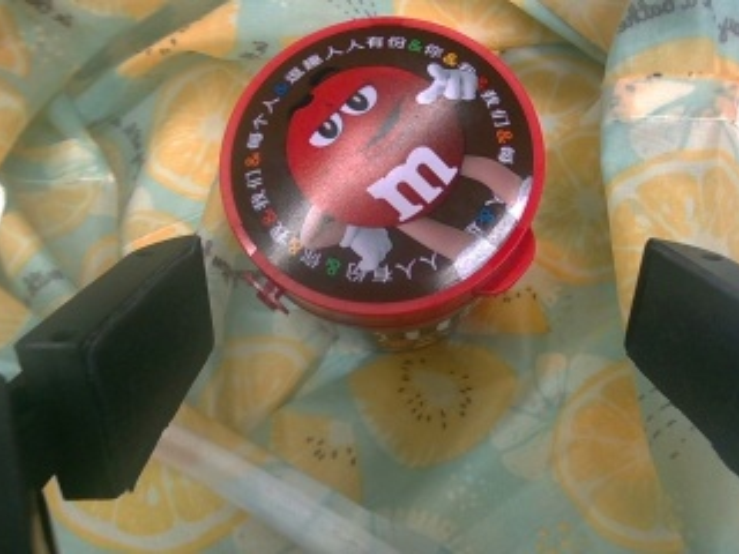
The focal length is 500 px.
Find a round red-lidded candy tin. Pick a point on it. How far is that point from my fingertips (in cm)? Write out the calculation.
Where the fingertips would meet: at (430, 286), depth ≈ 11.2 cm
Round red-lidded candy tin: at (384, 167), depth ≈ 9.5 cm
Ahead = object depth − fingertip depth = 9.5 − 11.2 = -1.7 cm
Right of the fingertips ≈ -1.0 cm
Down from the fingertips ≈ -2.3 cm
Distance = √(ahead² + right² + down²) = √((-1.7)² + (-1.0)² + (-2.3)²) = 3.0 cm
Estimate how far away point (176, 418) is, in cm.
9.5
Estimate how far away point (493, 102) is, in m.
0.097
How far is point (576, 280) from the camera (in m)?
0.159
